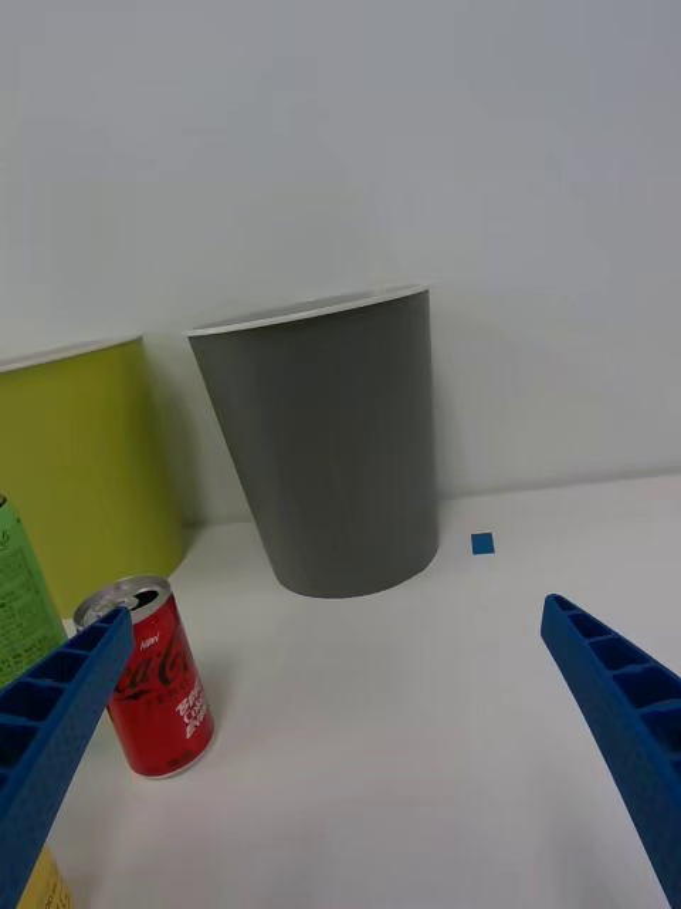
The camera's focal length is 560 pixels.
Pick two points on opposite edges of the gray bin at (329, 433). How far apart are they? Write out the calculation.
True size ≈ 16.1 cm
Edges: (237, 471), (431, 427)
Size in the image = √((431 - 237)² + (471 - 427)²) = 199 px
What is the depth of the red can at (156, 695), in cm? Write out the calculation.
True size ≈ 11.1 cm
Edges: (114, 584), (184, 768)
Size in the image = √((184 - 114)² + (768 - 584)²) = 197 px
Depth = focal length · true size / size in the image = 560 · 11.1 / 197 = 31.6 cm
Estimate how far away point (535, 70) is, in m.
0.468
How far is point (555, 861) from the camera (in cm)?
23.6
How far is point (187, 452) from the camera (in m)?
0.625
